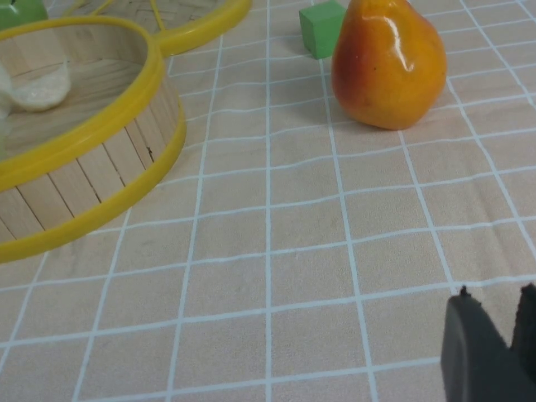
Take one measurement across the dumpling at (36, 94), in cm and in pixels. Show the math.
True size ≈ 4.6 cm
Endpoints: (14, 105), (69, 79)
Size in the image = √((69 − 14)² + (105 − 79)²) = 61 px
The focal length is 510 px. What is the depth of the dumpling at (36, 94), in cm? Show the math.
Depth = focal length × true size / size in the image = 510 × 4.6 / 61 = 38.5 cm
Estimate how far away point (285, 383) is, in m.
0.24
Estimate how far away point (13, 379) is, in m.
0.27
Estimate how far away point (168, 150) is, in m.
0.37
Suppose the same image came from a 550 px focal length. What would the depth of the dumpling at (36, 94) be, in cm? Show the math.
Depth = focal length × true size / size in the image = 550 × 4.6 / 61 = 41.5 cm
